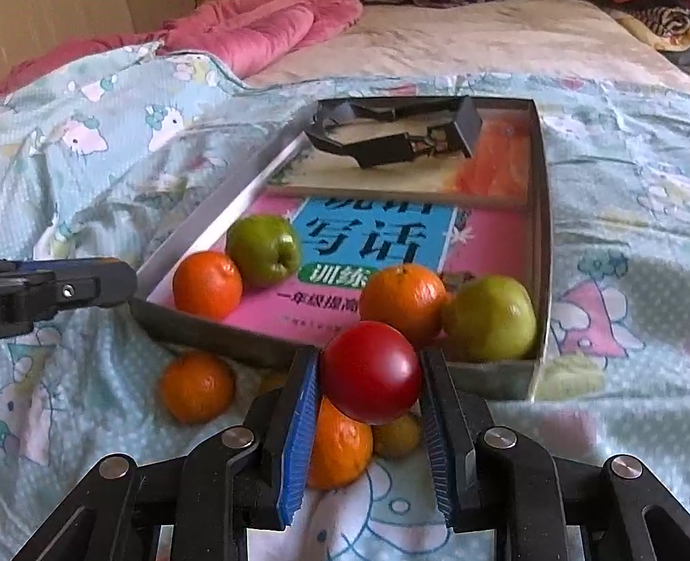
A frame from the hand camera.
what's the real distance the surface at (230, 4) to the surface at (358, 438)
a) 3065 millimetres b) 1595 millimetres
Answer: b
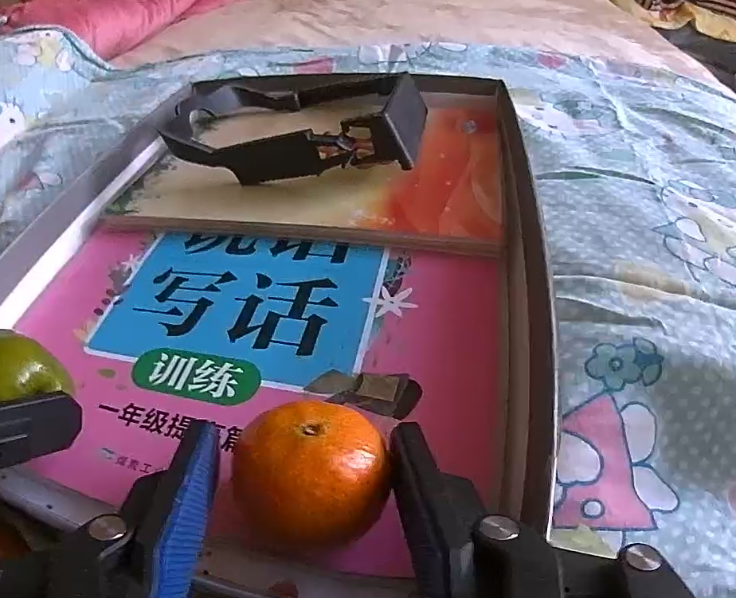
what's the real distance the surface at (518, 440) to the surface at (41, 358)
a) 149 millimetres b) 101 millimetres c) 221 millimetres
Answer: a
